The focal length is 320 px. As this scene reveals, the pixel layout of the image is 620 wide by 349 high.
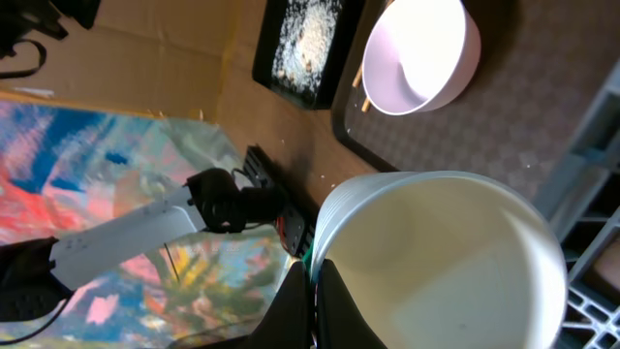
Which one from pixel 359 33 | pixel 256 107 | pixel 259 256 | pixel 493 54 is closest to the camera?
pixel 493 54

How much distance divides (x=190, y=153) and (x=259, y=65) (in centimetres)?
51.4

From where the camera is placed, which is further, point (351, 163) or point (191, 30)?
point (191, 30)

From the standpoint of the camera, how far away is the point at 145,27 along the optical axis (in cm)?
82.3

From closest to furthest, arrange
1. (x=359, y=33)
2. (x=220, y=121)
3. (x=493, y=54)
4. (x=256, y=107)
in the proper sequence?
1. (x=493, y=54)
2. (x=359, y=33)
3. (x=256, y=107)
4. (x=220, y=121)

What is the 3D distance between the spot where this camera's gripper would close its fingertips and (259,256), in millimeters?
1392

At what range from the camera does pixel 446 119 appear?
0.308 metres

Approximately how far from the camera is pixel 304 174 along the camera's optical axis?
0.532 metres

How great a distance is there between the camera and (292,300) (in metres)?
0.067

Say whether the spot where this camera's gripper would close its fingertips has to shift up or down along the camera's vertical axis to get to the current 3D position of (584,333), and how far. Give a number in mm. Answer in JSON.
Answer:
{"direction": "down", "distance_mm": 72}

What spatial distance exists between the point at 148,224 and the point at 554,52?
48.7cm

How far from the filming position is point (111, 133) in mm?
910

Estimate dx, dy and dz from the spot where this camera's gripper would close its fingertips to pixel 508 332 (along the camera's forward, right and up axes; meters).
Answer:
(0.016, 0.072, -0.022)

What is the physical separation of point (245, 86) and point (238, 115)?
0.078m

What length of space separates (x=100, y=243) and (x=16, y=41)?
0.829 feet

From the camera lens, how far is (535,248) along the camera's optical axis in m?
0.105

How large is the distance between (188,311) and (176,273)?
0.782 ft

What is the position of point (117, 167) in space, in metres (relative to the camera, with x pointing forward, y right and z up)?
(0.959, -0.582, 0.018)

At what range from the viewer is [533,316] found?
0.106 meters

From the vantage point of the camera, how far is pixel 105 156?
0.929m

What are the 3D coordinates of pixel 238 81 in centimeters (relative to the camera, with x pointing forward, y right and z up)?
(83.6, -18.2, 24.3)

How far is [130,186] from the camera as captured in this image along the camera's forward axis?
1003mm

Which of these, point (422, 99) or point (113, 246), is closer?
point (422, 99)

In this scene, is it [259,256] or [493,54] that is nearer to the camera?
[493,54]

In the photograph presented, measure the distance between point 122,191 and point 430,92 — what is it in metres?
0.996

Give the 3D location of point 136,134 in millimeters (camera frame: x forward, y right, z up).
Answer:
(941, -515, 117)

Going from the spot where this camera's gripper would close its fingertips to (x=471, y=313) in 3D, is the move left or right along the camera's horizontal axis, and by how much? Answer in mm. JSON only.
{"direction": "right", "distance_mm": 64}
